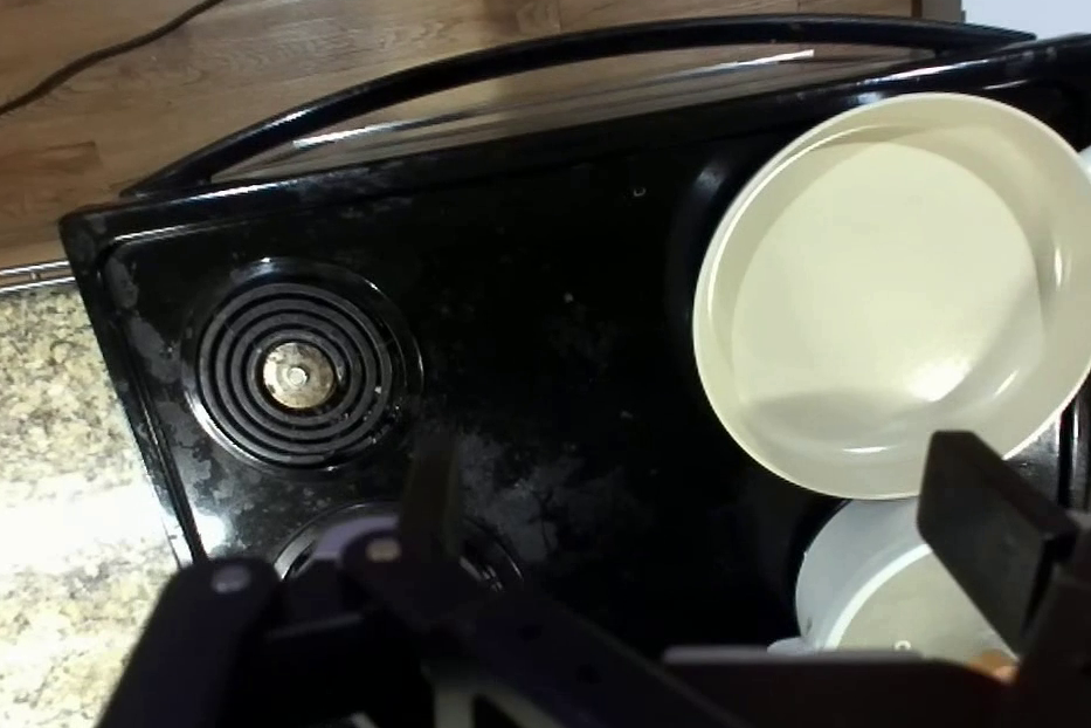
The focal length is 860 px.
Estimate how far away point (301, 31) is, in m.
1.480
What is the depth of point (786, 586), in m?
0.765
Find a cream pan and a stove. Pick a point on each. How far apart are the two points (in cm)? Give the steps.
Cream pan: at (895, 302), depth ≈ 66.4 cm
Stove: at (581, 350), depth ≈ 68.2 cm
Offset in the image plane ≈ 24.4 cm
Depth offset = 68.2 - 66.4 = 1.8 cm
Total distance = sqrt(offset in the image plane^2 + depth offset^2) = sqrt(24.4^2 + 1.8^2) = 24.5 cm
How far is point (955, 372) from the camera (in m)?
0.679
